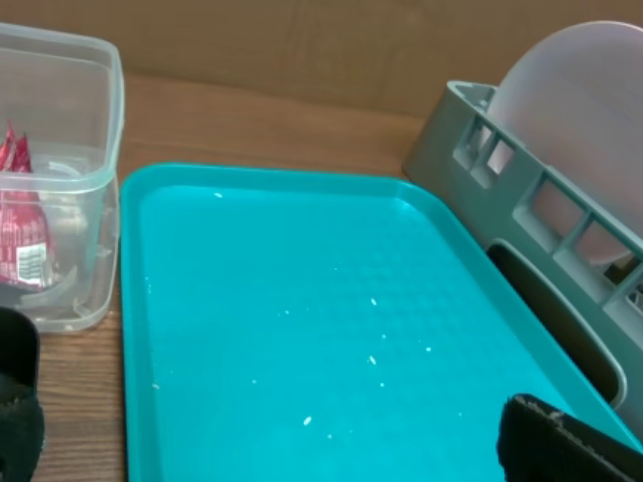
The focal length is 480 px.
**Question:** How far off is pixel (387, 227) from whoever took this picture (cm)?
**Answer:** I'd say 44.3 cm.

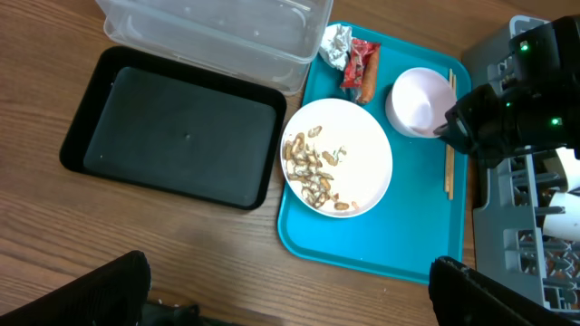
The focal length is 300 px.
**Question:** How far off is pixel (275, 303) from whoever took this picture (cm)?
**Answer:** I'd say 41.5 cm.

